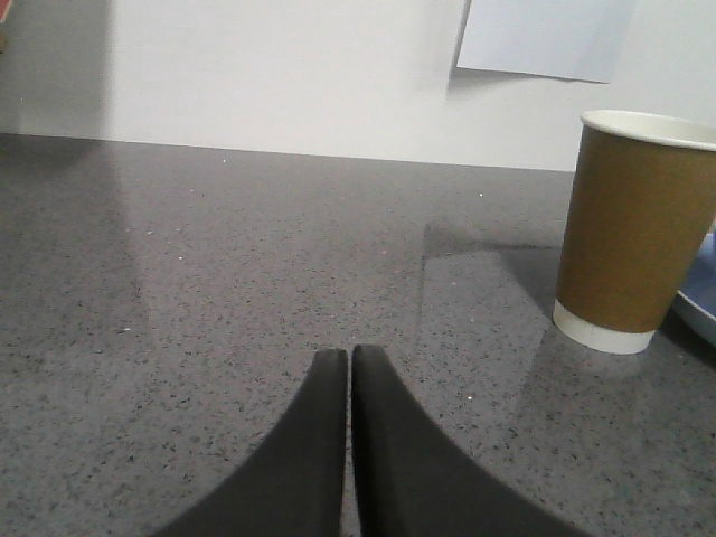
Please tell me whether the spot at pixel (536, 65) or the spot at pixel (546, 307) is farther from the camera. The spot at pixel (536, 65).
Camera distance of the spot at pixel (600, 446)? Around 24.5 cm.
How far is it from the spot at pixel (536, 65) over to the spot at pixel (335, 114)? Around 24.0 cm.
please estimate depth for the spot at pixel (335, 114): Around 66.7 cm.
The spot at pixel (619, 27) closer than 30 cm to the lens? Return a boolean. False
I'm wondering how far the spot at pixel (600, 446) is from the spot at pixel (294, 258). Around 21.5 cm.
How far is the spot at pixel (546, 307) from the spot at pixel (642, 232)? Around 7.6 cm.
